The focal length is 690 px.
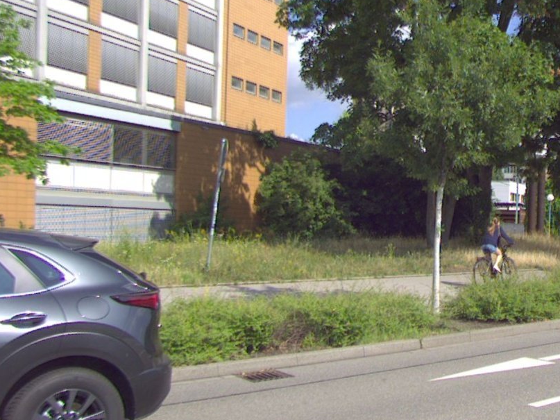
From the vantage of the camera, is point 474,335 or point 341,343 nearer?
point 341,343

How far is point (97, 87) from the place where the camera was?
134 ft

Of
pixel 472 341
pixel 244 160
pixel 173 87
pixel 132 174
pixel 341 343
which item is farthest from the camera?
pixel 173 87

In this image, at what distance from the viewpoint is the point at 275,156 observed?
105ft

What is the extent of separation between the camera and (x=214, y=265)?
16.3m

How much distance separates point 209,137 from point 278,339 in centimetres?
2081

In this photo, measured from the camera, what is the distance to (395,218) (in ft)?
110

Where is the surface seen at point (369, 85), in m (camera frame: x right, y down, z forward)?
(1.40, -1.86, 10.71)

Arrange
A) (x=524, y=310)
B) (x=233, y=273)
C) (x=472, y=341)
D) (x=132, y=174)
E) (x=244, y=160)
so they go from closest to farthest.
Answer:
(x=472, y=341)
(x=524, y=310)
(x=233, y=273)
(x=132, y=174)
(x=244, y=160)

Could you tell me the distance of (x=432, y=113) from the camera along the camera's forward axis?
9420 mm

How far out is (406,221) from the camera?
3722 centimetres

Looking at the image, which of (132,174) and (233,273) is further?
(132,174)

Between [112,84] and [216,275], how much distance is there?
29.0 meters

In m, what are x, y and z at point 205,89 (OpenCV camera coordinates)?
(-4.77, -7.76, 48.46)

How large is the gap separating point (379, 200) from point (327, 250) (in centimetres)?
1329

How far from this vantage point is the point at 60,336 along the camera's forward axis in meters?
4.44

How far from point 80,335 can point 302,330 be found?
5.04 m

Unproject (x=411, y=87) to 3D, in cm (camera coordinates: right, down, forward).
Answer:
(199, -179, 1026)

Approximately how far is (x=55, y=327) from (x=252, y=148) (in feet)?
87.4

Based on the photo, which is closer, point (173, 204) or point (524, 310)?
point (524, 310)

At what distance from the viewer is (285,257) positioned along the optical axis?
18.0 meters

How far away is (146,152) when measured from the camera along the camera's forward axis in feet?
87.0

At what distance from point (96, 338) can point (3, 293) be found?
1.90 ft
